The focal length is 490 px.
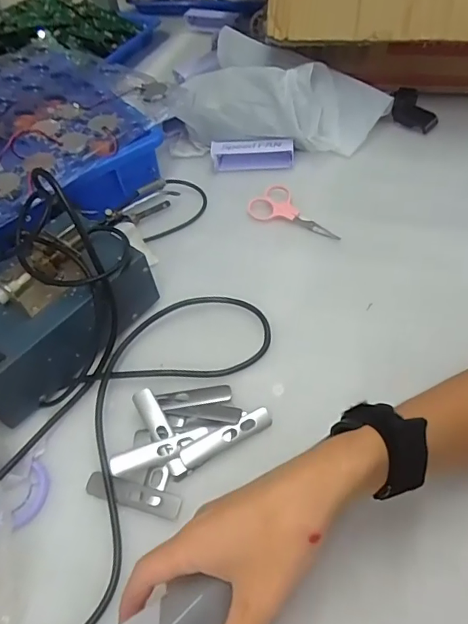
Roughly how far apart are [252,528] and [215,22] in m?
0.82

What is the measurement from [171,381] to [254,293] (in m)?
0.12

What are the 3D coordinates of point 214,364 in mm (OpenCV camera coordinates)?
(-17, 47, 442)

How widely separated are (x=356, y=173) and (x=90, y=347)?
14.43 inches

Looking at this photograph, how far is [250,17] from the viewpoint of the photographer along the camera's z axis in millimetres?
805

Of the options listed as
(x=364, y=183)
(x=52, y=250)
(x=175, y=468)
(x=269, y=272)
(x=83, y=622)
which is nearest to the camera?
(x=83, y=622)

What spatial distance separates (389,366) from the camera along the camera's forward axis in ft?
1.41

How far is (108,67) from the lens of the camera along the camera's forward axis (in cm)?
63.2

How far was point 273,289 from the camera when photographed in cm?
48.0

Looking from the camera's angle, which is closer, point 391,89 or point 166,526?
point 166,526

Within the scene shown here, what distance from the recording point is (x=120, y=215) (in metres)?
0.55

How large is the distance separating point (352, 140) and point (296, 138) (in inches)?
2.80

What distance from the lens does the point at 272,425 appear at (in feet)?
1.34

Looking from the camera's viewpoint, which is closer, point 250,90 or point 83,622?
point 83,622

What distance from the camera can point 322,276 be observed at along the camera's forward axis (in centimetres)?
49.0

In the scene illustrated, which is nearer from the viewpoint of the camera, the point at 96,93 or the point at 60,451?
the point at 60,451

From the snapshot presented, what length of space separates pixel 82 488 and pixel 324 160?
45.0 cm

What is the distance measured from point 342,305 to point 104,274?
0.723 feet

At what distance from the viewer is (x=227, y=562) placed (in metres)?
0.27

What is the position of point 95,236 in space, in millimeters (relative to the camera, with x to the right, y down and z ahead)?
(-127, -69, 454)

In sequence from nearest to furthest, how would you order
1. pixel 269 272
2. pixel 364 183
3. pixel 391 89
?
1. pixel 269 272
2. pixel 364 183
3. pixel 391 89

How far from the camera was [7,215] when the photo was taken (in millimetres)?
473

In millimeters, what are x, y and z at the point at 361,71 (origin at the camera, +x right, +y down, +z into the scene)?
(171, -322, 654)
